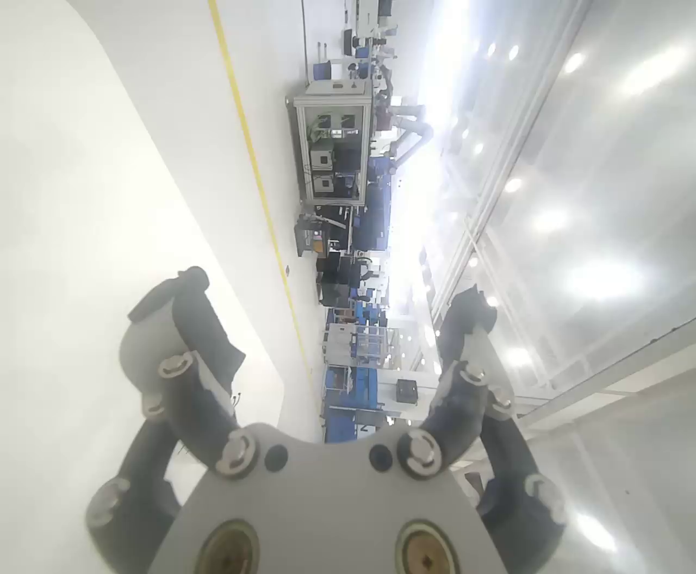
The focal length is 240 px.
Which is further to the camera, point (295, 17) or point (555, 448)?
point (555, 448)

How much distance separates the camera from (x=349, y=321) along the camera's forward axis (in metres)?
6.181

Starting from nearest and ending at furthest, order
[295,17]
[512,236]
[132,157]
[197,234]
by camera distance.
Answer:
[132,157]
[197,234]
[295,17]
[512,236]

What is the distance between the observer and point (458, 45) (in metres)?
4.974

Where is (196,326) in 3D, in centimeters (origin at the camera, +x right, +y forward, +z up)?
(-5.3, 9.3, -1.6)

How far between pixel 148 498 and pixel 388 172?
4.044m

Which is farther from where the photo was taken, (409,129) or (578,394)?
(578,394)

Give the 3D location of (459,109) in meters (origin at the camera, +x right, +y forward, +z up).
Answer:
(2.802, 5.431, 3.935)

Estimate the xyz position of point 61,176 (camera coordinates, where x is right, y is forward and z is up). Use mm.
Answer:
(-237, 210, 94)

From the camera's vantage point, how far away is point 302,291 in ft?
12.563

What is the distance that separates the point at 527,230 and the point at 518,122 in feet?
6.370

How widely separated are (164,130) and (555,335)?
575.7cm

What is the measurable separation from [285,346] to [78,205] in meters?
3.062

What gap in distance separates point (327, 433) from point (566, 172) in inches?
266.23

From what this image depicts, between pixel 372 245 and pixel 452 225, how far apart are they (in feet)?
11.426

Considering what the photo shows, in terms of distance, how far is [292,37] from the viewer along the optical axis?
2670 mm

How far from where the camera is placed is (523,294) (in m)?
4.794

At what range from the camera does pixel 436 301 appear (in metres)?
7.102

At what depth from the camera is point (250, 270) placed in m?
2.089

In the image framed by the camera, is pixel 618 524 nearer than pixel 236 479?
No

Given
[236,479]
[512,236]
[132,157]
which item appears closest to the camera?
[236,479]

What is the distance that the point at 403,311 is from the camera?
22.633ft

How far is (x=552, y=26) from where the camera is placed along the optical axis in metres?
3.624
